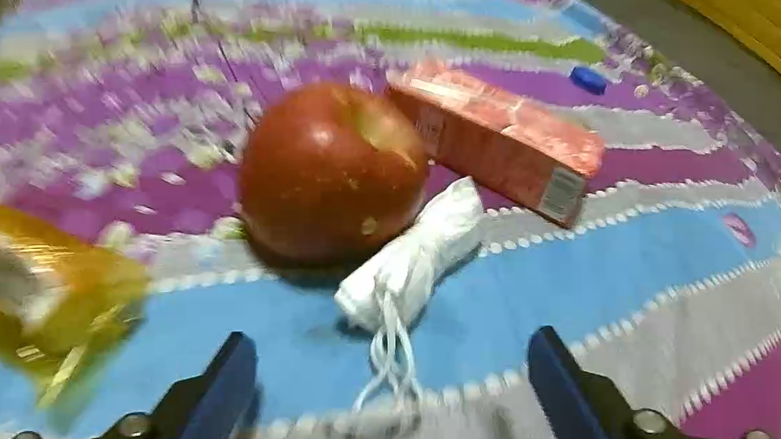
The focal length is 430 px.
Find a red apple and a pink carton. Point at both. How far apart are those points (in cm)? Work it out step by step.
Red apple: at (333, 170), depth ≈ 15.4 cm
Pink carton: at (479, 130), depth ≈ 23.4 cm
Difference across the image ≈ 7.9 cm
Depth difference = 23.4 - 15.4 = 8.0 cm
Straight-line distance = sqrt(difference across the image^2 + depth difference^2) = sqrt(7.9^2 + 8.0^2) = 11.2 cm
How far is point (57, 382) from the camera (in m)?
0.114
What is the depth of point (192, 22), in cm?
32.3
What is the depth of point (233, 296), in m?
0.161
